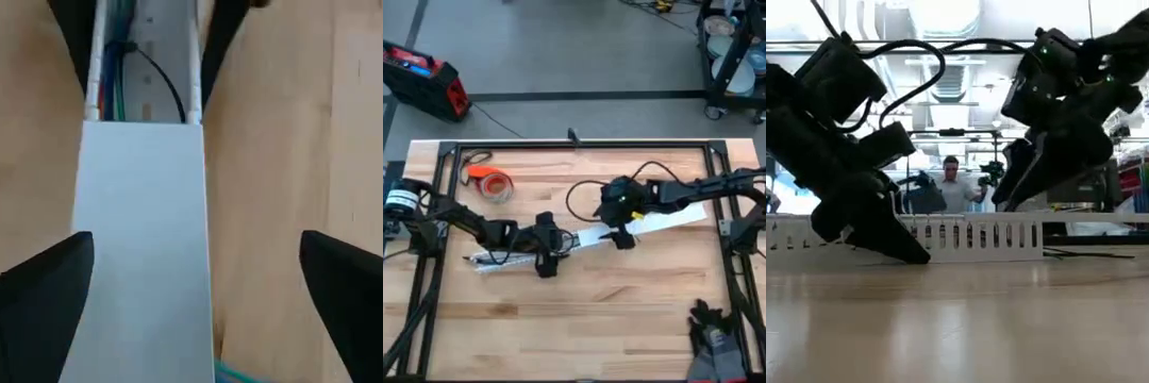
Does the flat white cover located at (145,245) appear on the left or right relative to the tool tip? I'm going with left.
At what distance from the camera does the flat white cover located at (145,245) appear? Somewhere near 12.1 centimeters.
